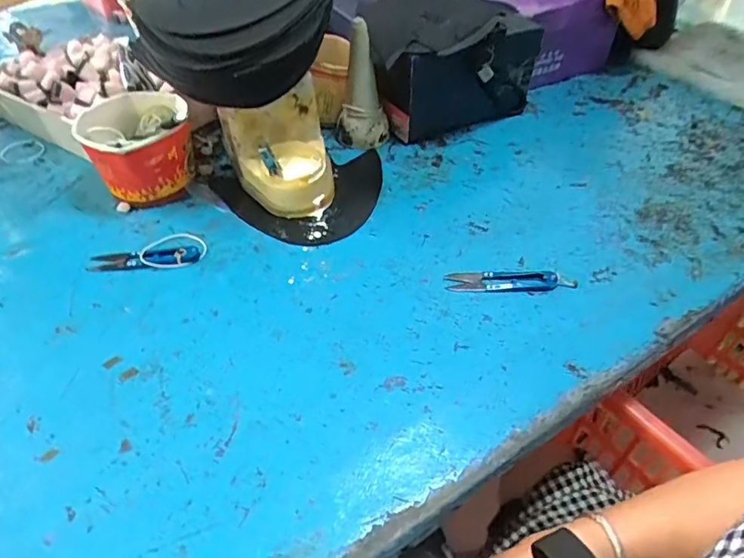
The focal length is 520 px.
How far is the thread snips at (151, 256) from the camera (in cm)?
51.7
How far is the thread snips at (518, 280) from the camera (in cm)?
50.1
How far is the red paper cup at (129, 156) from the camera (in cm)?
58.7
